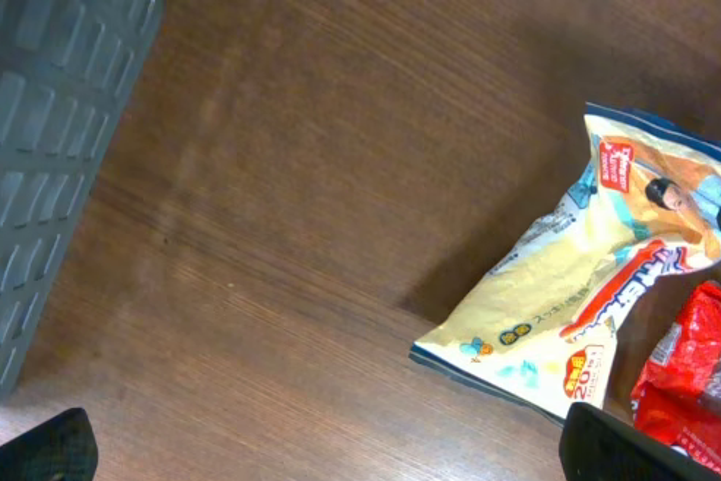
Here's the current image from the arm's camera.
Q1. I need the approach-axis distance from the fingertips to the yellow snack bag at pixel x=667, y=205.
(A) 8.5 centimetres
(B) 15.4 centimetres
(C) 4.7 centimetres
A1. B

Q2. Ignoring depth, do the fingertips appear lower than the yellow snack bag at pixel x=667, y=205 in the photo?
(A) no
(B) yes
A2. B

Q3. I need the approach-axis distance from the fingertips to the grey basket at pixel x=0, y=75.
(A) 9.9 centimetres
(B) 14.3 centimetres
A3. A

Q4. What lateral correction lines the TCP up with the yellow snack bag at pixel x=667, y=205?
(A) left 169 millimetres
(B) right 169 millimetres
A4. B

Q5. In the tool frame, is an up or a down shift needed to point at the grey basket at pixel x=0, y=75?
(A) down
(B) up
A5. B

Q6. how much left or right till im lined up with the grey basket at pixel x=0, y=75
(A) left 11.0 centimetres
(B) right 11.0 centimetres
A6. A

